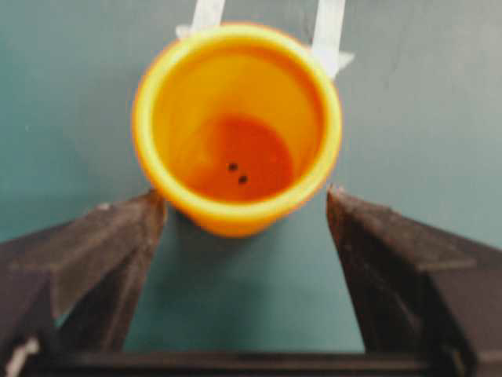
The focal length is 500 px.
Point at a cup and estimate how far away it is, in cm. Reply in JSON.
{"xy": [238, 113], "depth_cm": 19.0}
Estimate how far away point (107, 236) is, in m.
0.107
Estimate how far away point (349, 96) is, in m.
0.212
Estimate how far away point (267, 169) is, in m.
0.193
